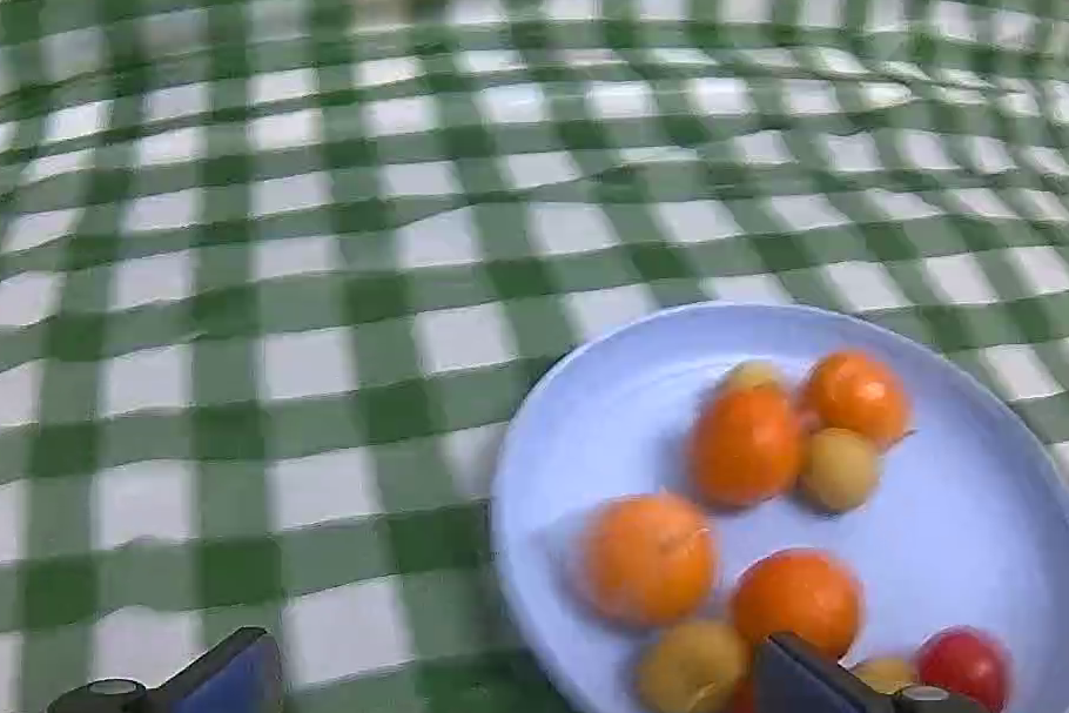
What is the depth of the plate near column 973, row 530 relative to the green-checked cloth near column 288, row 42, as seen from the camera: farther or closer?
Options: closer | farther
closer
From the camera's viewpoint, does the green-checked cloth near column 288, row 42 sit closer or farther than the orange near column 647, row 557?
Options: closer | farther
farther
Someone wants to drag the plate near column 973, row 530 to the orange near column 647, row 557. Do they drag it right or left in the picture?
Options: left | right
left
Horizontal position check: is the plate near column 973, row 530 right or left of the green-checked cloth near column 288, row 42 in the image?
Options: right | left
right
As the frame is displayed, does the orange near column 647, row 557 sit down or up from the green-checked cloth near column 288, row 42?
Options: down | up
down
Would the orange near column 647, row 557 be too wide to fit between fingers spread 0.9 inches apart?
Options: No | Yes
Yes
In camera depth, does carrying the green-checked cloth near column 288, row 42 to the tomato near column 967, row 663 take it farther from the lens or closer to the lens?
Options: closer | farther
closer
